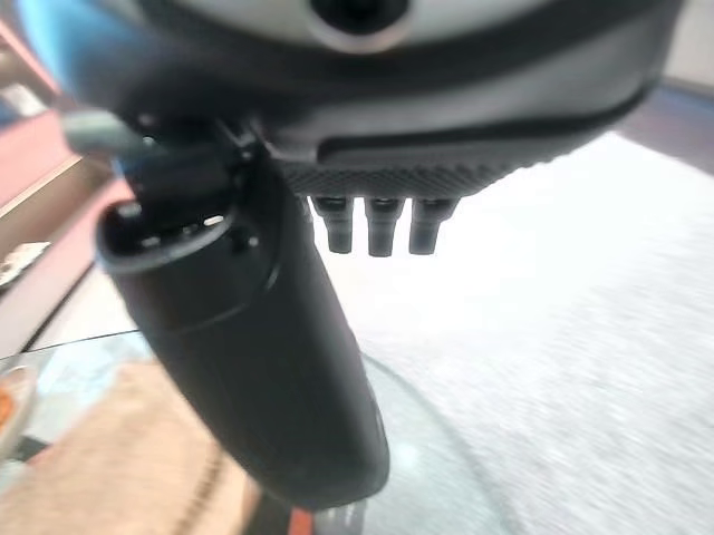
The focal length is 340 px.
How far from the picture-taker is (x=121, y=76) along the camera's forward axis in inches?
1.67

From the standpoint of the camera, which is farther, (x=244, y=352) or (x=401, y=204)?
(x=401, y=204)

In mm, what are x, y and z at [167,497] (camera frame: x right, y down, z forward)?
(-99, 117, 178)

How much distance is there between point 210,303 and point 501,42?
0.169ft

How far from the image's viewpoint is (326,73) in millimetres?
45

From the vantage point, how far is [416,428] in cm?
17.1

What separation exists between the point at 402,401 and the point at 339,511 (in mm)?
59

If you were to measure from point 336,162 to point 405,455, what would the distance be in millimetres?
152

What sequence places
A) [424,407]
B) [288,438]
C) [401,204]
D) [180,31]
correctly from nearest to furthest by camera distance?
[180,31] → [288,438] → [401,204] → [424,407]

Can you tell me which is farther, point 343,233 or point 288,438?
point 343,233

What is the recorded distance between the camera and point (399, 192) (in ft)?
0.278

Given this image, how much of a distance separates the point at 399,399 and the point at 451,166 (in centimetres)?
15.1

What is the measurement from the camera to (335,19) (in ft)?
0.133

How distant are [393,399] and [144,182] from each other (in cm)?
17.1

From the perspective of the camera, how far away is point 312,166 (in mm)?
61

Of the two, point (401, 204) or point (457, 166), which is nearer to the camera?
point (457, 166)

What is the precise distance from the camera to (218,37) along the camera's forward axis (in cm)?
4.0

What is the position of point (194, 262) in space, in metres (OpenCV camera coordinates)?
(-0.022, -0.002, 0.045)

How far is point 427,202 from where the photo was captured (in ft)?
0.370

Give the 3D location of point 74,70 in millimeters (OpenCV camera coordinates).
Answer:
(-36, -26, 42)

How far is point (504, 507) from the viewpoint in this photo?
132 millimetres

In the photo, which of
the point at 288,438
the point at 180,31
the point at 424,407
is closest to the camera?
the point at 180,31
